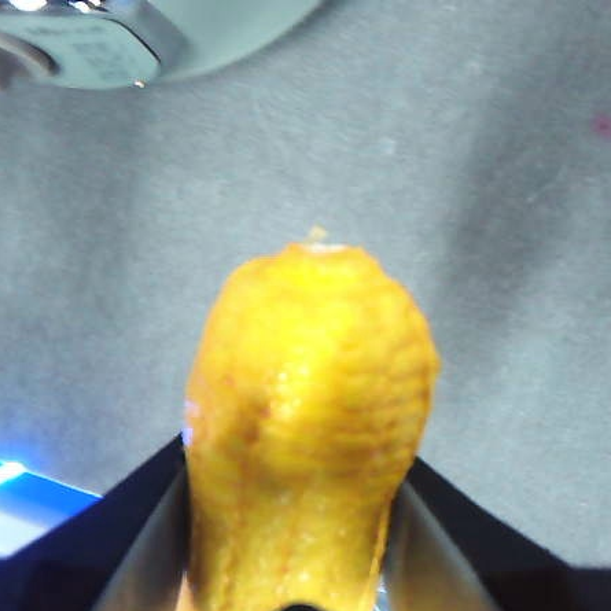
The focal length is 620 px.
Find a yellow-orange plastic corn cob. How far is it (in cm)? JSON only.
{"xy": [316, 367], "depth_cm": 8.8}
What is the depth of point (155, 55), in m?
0.230
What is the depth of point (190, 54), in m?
0.249
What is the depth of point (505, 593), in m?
0.071
